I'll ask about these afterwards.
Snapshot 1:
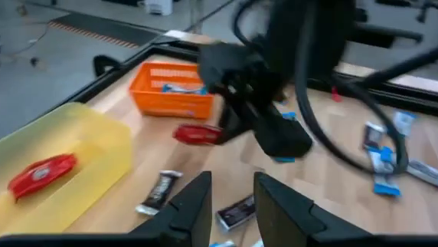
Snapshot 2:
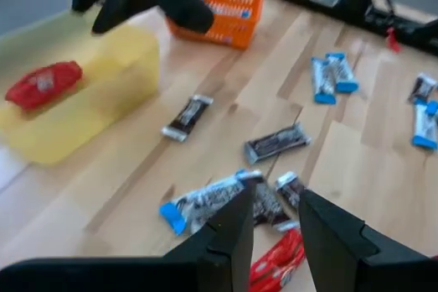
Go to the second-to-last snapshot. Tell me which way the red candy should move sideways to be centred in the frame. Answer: right
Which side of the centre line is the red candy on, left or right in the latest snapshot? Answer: left
